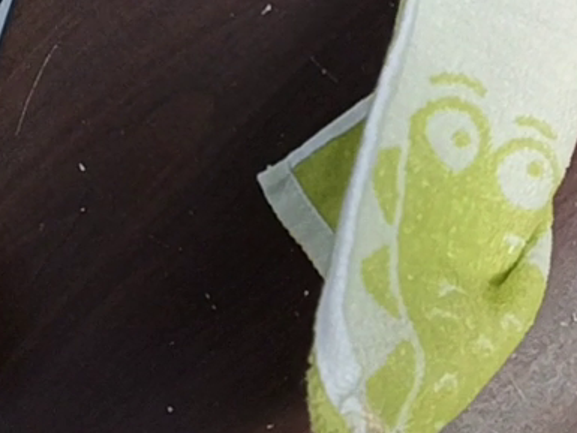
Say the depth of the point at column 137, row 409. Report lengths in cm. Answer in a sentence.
The camera sees the point at column 137, row 409 at a depth of 22.6 cm.
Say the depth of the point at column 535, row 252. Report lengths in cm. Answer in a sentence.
The camera sees the point at column 535, row 252 at a depth of 18.5 cm.
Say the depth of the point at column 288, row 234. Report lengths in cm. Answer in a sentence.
The camera sees the point at column 288, row 234 at a depth of 21.8 cm.
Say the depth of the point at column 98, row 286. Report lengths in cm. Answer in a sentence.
The camera sees the point at column 98, row 286 at a depth of 23.7 cm.
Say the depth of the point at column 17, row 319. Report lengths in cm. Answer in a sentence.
The camera sees the point at column 17, row 319 at a depth of 24.6 cm.
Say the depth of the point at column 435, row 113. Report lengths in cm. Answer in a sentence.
The camera sees the point at column 435, row 113 at a depth of 18.6 cm.
